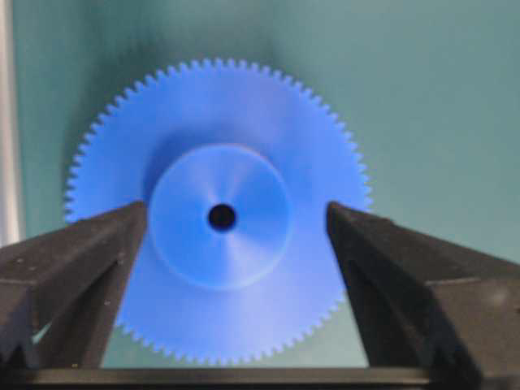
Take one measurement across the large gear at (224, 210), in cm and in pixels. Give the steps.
True size ≈ 10.4 cm
Opposite edges: (156, 74), (292, 343)
Apparent size = √((292 − 156)² + (343 − 74)²) = 301 px
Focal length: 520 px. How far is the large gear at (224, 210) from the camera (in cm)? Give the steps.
Depth = focal length × true size / apparent size = 520 × 10.4 / 301 = 18.0 cm
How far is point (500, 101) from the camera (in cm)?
18.3
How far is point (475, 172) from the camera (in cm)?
18.6
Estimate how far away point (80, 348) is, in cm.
12.5
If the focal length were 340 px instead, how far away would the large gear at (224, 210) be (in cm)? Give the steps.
Depth = focal length × true size / apparent size = 340 × 10.4 / 301 = 11.7 cm
